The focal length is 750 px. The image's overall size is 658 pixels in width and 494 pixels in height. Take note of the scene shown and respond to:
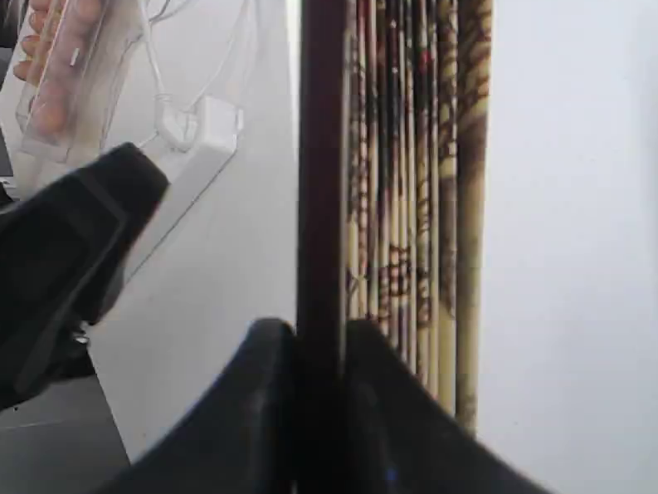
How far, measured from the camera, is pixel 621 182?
301mm

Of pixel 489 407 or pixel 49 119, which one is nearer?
pixel 489 407

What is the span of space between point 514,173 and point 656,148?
0.072 metres

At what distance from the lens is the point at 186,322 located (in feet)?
2.116

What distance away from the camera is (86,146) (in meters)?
1.117

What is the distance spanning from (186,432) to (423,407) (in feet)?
0.089

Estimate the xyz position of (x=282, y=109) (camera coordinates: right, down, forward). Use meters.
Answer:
(-0.036, -0.106, 0.573)

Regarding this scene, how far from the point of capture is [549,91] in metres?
0.342

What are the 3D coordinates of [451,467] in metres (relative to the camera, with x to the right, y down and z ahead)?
(0.012, 0.021, 0.075)

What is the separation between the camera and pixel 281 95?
1.906ft

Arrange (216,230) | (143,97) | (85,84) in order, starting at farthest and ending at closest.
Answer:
(85,84)
(143,97)
(216,230)

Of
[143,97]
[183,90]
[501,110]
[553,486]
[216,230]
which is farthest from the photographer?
[143,97]

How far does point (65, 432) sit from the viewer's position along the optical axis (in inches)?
56.83

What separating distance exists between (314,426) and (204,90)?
25.85 inches

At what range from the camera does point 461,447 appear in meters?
0.080

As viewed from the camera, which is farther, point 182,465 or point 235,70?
point 235,70

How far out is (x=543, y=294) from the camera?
323mm

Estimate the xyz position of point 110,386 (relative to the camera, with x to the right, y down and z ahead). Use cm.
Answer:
(-22.1, 14.1, 77.4)

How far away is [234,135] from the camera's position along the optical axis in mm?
635

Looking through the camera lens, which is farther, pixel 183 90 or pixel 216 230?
pixel 183 90

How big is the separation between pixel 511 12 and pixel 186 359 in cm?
39.0

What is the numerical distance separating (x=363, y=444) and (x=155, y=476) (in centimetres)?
2.2

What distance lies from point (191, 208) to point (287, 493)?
2.086 feet
